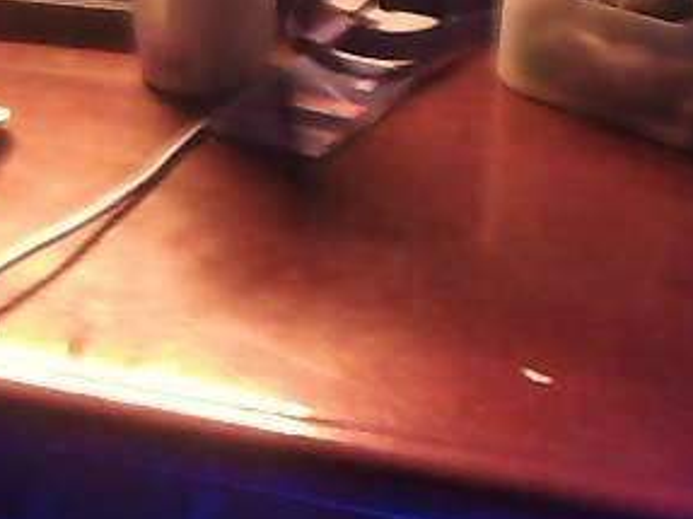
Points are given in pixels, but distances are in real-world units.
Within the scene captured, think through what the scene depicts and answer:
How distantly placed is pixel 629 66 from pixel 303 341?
20.3 cm

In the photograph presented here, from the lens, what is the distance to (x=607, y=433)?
302 millimetres

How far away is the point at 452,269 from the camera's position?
37.9cm

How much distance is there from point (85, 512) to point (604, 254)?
19.6 centimetres

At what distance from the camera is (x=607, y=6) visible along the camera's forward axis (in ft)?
1.507

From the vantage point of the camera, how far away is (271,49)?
526mm

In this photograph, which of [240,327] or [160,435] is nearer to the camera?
[160,435]

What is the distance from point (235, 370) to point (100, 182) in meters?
0.141

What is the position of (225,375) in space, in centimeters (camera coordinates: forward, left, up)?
(32.7, 3.6, -3.5)

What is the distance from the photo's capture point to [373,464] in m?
0.295

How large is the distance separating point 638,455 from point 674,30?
0.208 meters

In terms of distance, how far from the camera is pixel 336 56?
20.87 inches

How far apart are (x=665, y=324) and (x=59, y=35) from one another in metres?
0.353

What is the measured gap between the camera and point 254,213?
1.358 ft

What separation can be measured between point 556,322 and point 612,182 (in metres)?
0.101

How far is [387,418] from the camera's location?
30.9 centimetres

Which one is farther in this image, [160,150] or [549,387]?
[160,150]

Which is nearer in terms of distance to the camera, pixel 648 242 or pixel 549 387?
pixel 549 387

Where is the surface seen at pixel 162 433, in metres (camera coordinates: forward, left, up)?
(0.311, 0.053, -0.050)

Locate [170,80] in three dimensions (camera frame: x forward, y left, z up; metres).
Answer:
(0.508, 0.080, 0.081)

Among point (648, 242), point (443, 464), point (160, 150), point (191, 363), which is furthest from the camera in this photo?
point (160, 150)

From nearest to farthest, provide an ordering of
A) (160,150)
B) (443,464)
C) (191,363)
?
1. (443,464)
2. (191,363)
3. (160,150)

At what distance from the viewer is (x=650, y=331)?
0.344m
